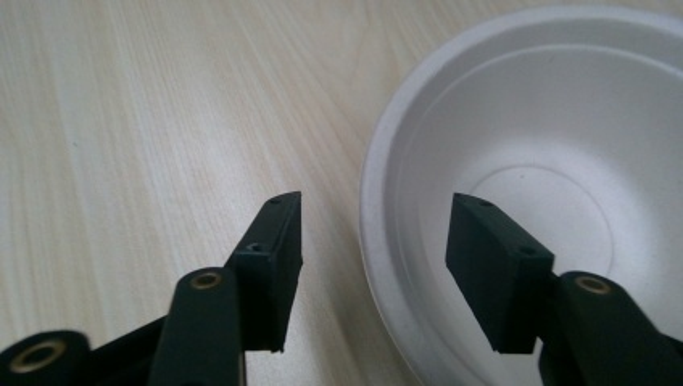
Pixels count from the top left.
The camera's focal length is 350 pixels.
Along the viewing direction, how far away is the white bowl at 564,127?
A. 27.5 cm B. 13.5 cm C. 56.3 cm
B.
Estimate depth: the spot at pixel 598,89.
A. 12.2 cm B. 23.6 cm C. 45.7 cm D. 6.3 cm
A.
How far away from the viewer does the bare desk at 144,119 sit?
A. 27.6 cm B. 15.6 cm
B.
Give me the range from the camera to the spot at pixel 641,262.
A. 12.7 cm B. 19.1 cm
A.
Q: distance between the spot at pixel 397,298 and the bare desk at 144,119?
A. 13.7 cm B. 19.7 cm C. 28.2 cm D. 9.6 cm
A.
